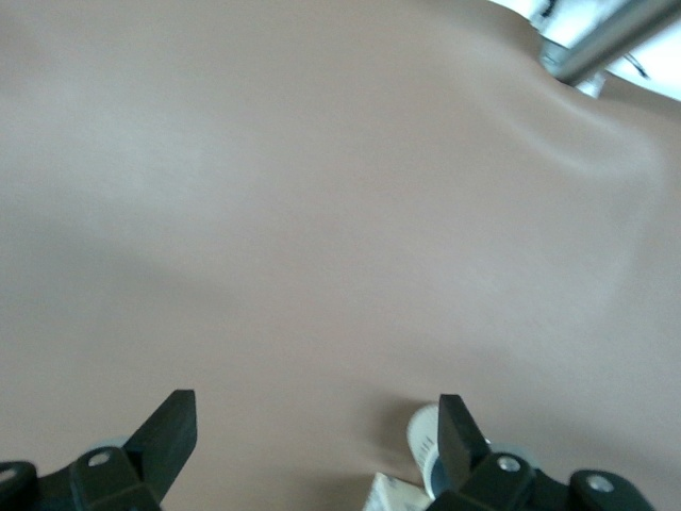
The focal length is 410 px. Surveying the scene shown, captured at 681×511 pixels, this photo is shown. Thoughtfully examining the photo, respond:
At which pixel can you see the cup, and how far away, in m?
[422,439], 0.444 m

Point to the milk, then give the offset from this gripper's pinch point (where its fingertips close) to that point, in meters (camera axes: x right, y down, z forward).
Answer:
(396, 496), offset (0.075, 0.228, 0.338)

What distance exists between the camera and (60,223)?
0.479 m

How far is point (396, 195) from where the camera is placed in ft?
1.635

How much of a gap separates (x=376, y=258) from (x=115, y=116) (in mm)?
350

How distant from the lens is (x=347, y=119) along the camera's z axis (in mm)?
494

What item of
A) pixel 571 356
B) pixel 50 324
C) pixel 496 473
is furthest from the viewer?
pixel 571 356

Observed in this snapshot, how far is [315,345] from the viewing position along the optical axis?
0.497 metres

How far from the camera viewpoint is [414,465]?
505 millimetres

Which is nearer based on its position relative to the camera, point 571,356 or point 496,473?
point 496,473

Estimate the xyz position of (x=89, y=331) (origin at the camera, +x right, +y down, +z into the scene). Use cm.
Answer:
(-30.0, 8.5, 48.4)

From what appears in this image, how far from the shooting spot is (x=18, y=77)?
0.474 meters

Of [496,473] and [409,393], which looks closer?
[496,473]

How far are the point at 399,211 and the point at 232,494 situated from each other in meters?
0.398

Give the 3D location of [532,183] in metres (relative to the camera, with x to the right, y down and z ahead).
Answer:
(0.233, -0.094, 0.506)

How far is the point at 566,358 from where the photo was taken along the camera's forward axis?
1.680 ft

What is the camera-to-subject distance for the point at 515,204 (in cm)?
50.6

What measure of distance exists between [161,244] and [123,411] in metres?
0.204

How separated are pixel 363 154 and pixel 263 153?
0.119m
